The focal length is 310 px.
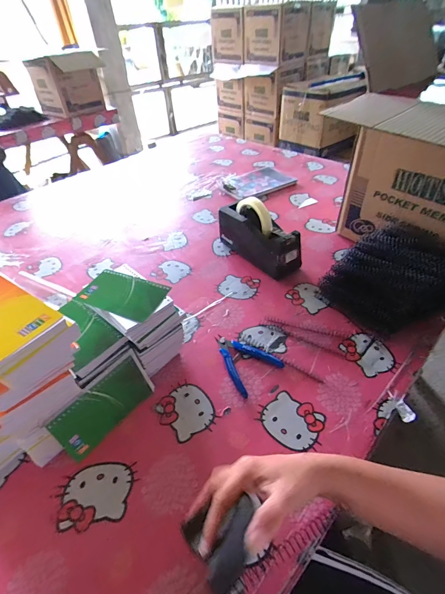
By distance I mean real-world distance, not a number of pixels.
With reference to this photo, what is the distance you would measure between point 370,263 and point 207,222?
454 mm

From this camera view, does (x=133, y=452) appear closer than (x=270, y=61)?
Yes

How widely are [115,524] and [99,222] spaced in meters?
0.752

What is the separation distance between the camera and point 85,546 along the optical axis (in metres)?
0.344

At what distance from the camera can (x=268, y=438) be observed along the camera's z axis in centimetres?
42.0

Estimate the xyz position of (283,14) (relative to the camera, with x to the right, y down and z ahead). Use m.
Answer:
(0.345, -1.591, 1.750)

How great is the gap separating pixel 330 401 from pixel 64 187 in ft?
3.669

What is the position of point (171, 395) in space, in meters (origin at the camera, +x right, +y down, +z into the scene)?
(-0.077, 0.150, 0.472)

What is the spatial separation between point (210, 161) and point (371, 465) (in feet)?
3.640

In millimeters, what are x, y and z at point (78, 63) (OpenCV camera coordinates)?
(-770, -1246, 1656)

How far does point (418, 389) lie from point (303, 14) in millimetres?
2116

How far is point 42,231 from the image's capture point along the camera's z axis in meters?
0.873

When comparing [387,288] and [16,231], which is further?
[16,231]

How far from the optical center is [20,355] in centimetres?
29.6

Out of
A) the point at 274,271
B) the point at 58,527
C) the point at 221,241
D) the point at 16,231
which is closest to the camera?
the point at 58,527

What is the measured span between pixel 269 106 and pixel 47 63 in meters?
1.302

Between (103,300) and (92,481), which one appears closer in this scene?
(92,481)

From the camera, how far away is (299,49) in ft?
6.423

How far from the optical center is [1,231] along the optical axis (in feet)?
2.838

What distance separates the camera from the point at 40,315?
1.063 ft

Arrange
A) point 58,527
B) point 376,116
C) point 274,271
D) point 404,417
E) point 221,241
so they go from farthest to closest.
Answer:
point 221,241 → point 274,271 → point 376,116 → point 404,417 → point 58,527

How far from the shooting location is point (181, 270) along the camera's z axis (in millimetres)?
692

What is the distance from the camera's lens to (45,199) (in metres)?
1.038
